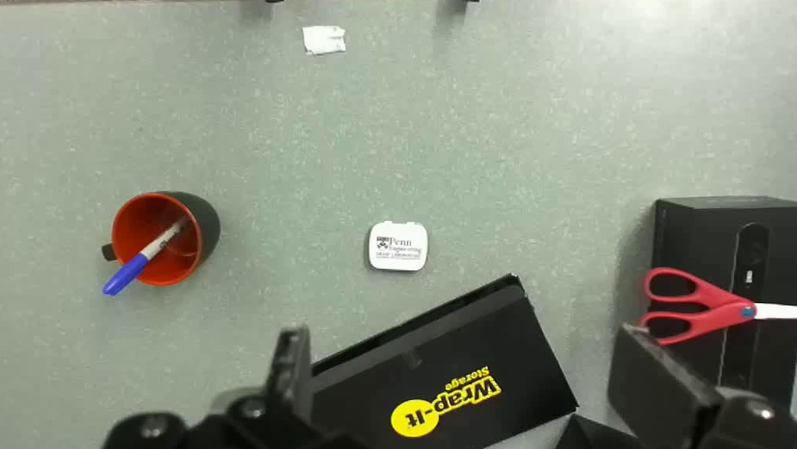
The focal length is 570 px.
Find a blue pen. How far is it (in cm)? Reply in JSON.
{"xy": [132, 267], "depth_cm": 53.8}
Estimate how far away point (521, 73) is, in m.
0.550
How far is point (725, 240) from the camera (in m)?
0.483
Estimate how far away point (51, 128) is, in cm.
61.3
